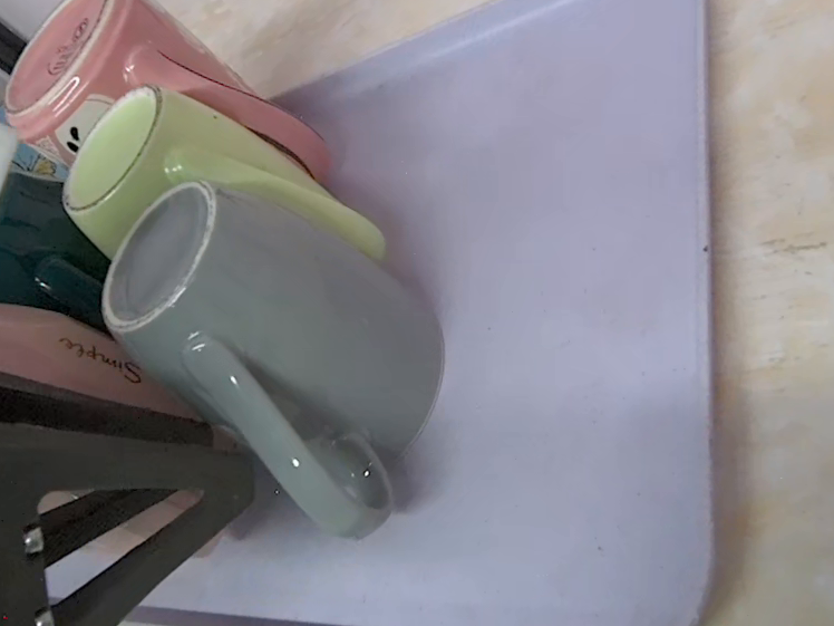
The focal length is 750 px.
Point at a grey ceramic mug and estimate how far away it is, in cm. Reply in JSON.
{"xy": [257, 315], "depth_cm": 23.8}
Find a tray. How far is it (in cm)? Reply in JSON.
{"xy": [516, 133], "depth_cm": 33.0}
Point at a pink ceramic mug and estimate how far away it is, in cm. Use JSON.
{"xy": [108, 45], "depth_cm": 32.3}
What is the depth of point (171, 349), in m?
0.233
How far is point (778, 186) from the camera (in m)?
0.252
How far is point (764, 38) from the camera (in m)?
0.283
